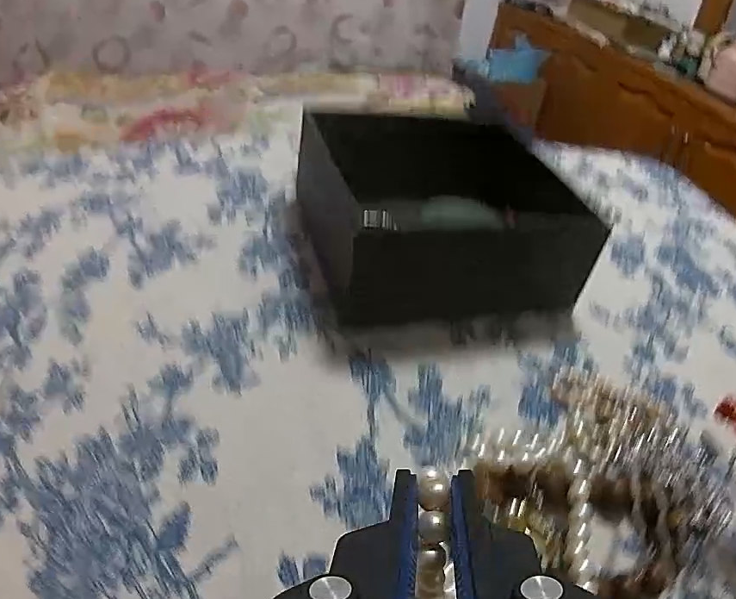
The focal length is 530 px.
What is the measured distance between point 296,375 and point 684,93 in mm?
1603

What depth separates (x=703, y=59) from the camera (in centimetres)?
146.2

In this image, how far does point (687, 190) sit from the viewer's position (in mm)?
464

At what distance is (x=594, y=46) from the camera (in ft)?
5.288

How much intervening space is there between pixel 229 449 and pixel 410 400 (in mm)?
74

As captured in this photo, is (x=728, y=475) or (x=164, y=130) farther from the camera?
(x=164, y=130)

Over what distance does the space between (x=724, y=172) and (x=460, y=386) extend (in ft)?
4.700

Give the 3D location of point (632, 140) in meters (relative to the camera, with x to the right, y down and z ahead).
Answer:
(0.840, -0.542, 1.523)

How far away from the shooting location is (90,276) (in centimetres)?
24.2

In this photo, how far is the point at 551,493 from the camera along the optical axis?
16.8 centimetres

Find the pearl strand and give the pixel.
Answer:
(434, 529)

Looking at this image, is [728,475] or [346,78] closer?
[728,475]

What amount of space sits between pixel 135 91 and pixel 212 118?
11.11 inches

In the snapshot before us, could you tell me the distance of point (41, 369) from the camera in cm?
19.3

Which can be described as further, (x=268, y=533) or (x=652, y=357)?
(x=652, y=357)

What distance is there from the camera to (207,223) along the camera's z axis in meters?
0.287

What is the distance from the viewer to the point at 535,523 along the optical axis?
0.527ft

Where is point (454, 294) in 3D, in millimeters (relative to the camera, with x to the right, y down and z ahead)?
(39, -2, 236)
